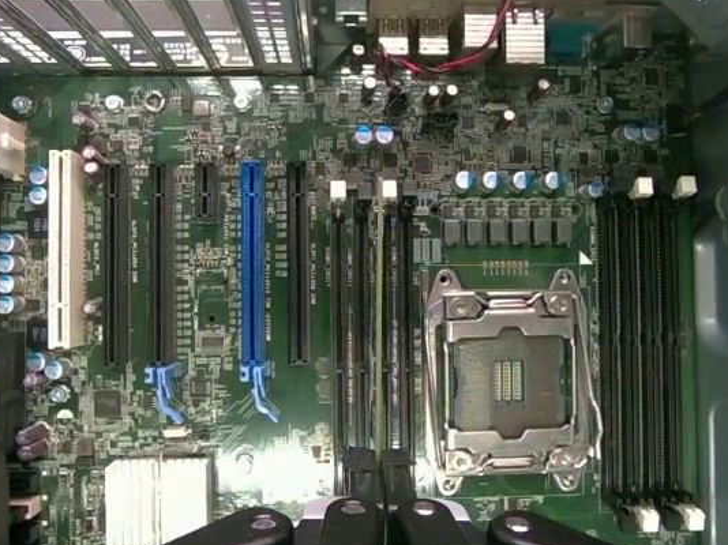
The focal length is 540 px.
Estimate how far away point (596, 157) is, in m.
0.252
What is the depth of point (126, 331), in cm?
24.0
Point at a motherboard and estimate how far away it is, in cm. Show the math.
Position in the image: (271, 275)
Edge pixels: (5, 318), (692, 306)
Span in pixels = sqrt((692 - 5)^2 + (318 - 306)^2) = 687 px
Physical span: about 31.7 cm
Distance = focal length * physical span / span in pixels = 540 * 31.7 / 687 = 24.9 cm
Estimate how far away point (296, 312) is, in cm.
24.3
